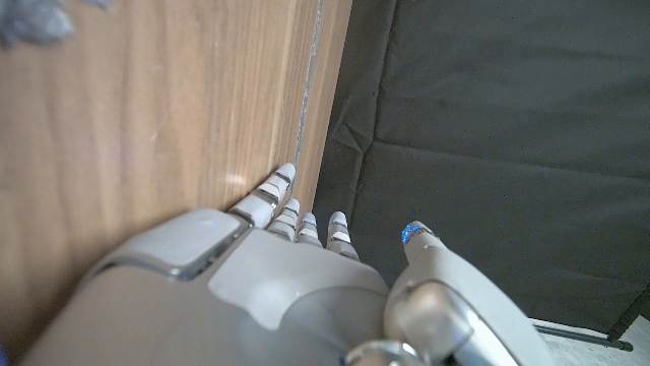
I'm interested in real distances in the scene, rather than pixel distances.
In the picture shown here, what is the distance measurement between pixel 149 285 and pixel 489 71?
55.9 cm

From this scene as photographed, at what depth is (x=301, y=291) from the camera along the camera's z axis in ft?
0.204

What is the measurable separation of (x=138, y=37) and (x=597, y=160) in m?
0.685

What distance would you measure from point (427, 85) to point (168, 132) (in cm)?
49.4

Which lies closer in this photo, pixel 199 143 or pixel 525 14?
pixel 199 143

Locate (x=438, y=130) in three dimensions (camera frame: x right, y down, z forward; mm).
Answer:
(231, -118, 477)

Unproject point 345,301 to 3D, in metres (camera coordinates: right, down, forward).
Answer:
(0.005, 0.029, 0.063)

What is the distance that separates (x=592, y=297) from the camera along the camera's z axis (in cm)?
51.7

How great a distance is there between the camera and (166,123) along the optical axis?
6.2cm

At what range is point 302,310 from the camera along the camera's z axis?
5.9cm

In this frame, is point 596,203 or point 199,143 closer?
point 199,143

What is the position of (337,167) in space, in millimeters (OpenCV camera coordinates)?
(21, -52, 541)

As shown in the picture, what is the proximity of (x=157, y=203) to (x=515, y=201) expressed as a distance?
0.623 meters

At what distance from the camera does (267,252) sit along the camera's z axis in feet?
0.226

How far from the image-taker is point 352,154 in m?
0.524

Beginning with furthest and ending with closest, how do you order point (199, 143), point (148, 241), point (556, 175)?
point (556, 175)
point (199, 143)
point (148, 241)

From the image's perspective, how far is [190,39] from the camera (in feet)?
0.204

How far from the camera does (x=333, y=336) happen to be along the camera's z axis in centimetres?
5.6

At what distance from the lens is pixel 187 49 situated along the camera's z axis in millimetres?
62

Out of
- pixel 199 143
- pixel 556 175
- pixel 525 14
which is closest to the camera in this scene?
pixel 199 143

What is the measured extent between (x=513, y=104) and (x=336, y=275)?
1.776ft

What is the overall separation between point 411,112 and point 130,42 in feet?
1.623
